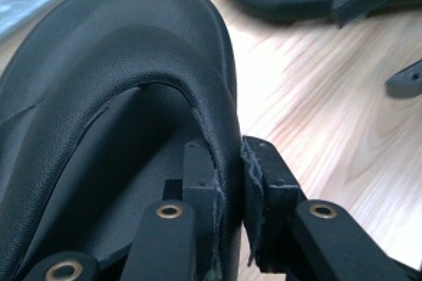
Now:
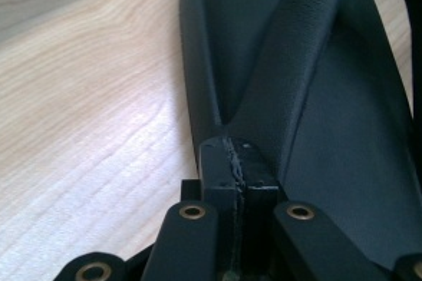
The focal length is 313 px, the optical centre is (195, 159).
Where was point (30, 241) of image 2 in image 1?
out of view
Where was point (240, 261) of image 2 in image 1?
moved
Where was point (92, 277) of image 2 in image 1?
on the gripper
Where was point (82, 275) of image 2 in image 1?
on the gripper
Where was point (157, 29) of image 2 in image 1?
hidden
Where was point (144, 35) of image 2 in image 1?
hidden
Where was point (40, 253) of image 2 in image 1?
out of view
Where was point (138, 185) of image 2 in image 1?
out of view
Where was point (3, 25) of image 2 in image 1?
out of view
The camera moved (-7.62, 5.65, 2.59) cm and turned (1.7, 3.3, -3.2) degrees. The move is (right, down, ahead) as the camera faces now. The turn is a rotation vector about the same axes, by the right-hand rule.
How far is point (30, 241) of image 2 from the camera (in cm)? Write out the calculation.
In image 1: out of view, so can't triangulate
Depth: about 11.9 cm
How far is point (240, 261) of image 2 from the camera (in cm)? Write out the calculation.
In image 1: it moved, so can't triangulate
Depth: about 8.6 cm
